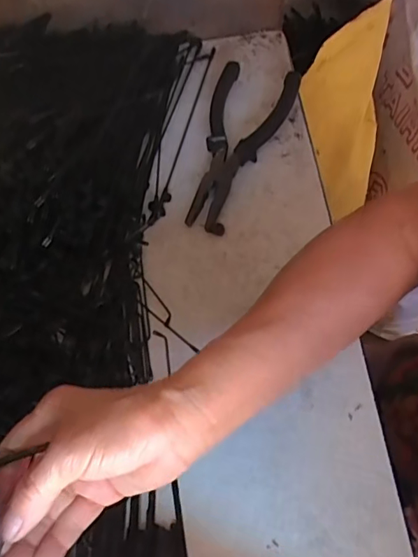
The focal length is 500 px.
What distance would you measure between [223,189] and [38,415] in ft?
0.77

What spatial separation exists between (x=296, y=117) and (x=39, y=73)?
23.3 centimetres

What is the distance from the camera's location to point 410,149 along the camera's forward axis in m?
0.79

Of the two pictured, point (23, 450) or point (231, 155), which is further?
point (231, 155)

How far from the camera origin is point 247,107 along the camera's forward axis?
47.6cm

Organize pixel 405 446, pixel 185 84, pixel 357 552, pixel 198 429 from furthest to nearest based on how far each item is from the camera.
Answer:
pixel 185 84 > pixel 405 446 > pixel 357 552 > pixel 198 429

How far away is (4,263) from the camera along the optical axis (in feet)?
1.26

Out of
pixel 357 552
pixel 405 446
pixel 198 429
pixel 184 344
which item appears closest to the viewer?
pixel 198 429

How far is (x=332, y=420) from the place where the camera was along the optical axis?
0.34 m

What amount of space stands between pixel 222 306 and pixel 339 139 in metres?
0.33

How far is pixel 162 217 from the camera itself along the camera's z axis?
42.8 cm

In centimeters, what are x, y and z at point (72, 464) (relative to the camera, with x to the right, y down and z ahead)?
(-6.8, 9.3, 25.2)

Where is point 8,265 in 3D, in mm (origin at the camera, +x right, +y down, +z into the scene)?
(-152, -10, 384)

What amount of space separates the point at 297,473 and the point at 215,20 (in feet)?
1.42

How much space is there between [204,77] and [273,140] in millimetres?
109

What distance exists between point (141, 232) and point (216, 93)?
0.16 meters

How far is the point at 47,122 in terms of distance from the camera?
407 millimetres

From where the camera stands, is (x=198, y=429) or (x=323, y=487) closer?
(x=198, y=429)

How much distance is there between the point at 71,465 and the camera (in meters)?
0.25

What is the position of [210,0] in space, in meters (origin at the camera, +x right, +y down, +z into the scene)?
(0.002, -0.272, 0.489)

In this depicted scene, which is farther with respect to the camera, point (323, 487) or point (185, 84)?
point (185, 84)

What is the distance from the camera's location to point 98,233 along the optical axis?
0.41 metres

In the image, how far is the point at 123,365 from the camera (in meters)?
0.36
